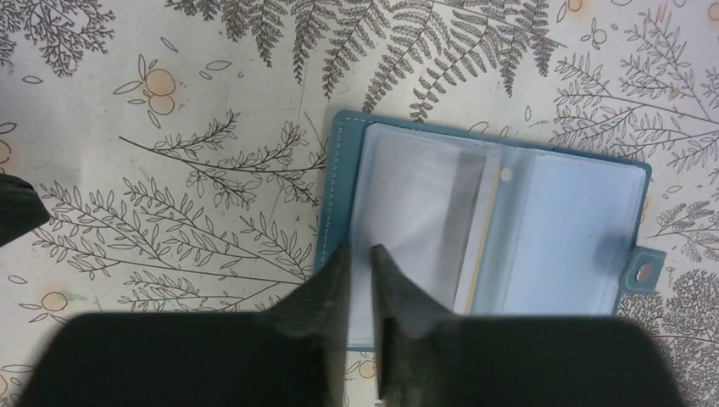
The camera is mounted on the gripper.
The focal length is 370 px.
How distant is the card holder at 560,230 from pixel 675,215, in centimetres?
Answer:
7.1 cm
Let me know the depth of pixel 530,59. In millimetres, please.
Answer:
161 mm
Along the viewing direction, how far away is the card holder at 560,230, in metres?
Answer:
0.178 m
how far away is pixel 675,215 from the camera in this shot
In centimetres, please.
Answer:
19.3 cm
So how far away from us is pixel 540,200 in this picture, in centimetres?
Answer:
17.4 cm
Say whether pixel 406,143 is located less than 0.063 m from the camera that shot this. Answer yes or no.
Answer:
no
